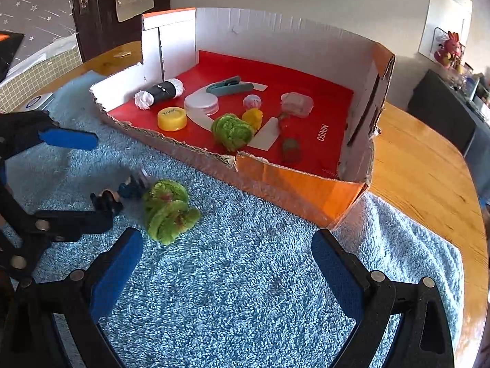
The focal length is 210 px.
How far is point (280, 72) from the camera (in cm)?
27.7
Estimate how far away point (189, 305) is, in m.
0.11
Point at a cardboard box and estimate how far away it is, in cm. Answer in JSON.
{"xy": [202, 47], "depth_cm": 31.3}
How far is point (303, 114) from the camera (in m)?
0.23
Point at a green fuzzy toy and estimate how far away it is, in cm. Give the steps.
Location: (169, 215)
Opposite edges: (150, 189), (183, 232)
Apparent span = sqrt((183 - 150)^2 + (232 - 189)^2) = 54 px
Actual span: about 3.4 cm
Distance from the camera = focal length * actual span / apparent span = 210 * 3.4 / 54 = 13.2 cm
